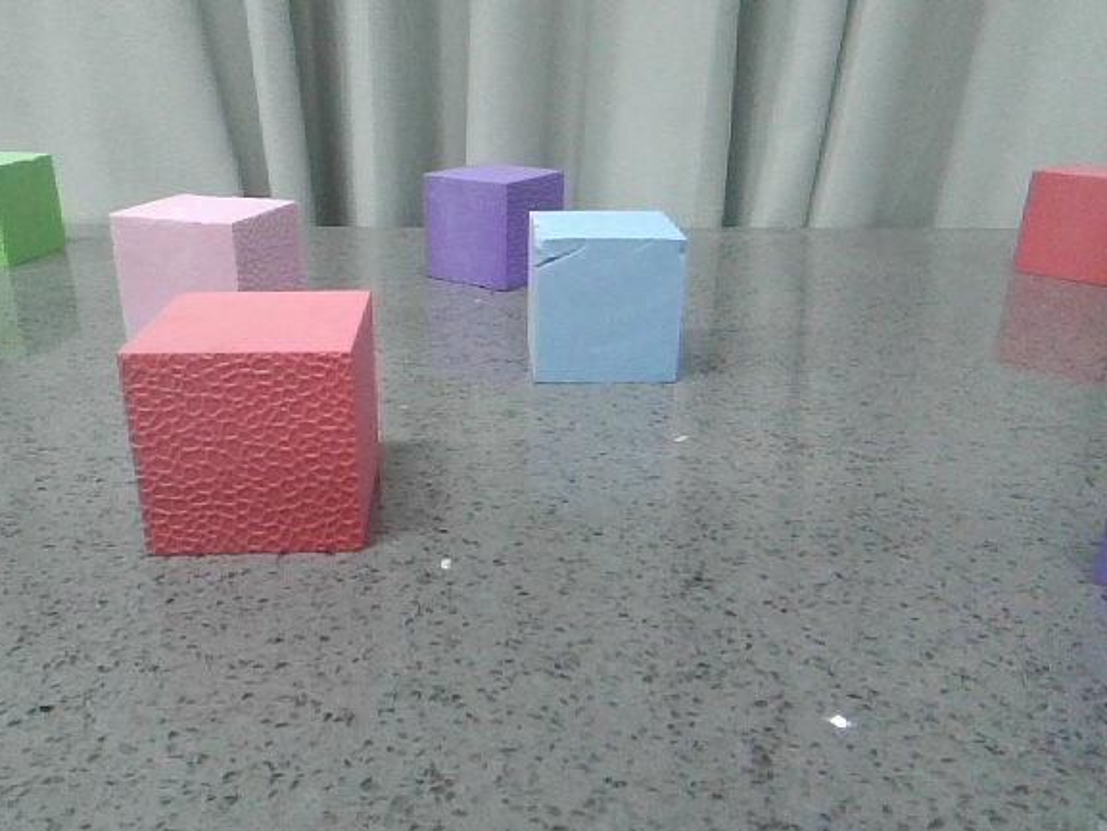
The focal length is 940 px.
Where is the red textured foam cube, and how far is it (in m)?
(248, 415), 0.249 m
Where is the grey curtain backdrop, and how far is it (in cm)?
(768, 114), 68.6 cm
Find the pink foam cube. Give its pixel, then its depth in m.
(164, 246), 0.414 m
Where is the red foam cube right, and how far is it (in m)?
(1052, 235), 0.549 m
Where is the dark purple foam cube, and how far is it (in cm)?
(474, 217), 52.3 cm
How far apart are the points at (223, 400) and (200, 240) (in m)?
0.19
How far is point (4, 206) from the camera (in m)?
0.56
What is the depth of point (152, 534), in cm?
26.1
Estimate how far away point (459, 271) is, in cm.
54.2
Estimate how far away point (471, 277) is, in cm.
53.8
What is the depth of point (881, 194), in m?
0.70
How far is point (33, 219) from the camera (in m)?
0.59
